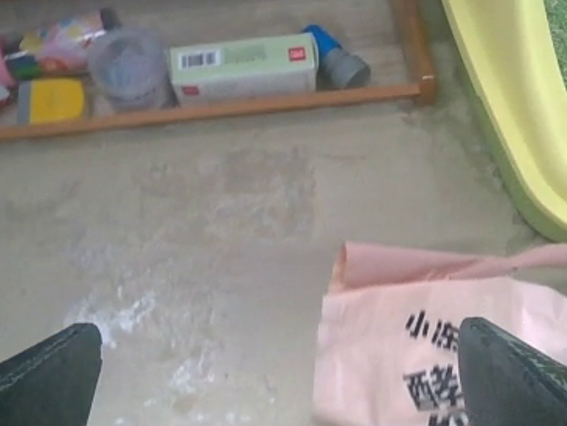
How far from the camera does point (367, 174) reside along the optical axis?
1.590 ft

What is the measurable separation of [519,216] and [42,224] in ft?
1.221

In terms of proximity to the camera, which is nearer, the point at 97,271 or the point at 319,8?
the point at 97,271

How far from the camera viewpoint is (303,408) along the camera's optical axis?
0.407 metres

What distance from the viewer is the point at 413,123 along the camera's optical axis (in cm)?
50.4

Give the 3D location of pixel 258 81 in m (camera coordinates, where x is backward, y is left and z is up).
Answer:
(-0.470, 0.019, 0.101)

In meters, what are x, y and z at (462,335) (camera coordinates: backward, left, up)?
(-0.143, -0.043, -0.029)

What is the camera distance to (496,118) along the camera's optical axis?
40.2 centimetres

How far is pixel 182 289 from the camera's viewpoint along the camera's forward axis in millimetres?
450

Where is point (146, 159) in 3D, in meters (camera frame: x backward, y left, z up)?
(-0.502, 0.111, 0.044)

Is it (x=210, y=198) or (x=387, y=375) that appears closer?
(x=387, y=375)

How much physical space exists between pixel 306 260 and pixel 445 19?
244 millimetres

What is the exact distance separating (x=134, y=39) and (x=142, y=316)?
0.217 metres

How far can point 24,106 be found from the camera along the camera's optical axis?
1.655 ft

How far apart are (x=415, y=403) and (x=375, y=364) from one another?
0.024m

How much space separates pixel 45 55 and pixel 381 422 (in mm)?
410

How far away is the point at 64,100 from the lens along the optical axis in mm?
504

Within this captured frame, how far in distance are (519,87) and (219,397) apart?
0.289m

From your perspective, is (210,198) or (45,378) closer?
(45,378)

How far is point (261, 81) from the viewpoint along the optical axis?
1.544ft

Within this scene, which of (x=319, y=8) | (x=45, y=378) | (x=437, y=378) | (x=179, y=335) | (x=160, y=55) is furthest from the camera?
(x=319, y=8)

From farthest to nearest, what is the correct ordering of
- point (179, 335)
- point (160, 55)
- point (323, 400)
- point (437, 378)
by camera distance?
1. point (160, 55)
2. point (179, 335)
3. point (437, 378)
4. point (323, 400)

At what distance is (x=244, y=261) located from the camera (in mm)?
458
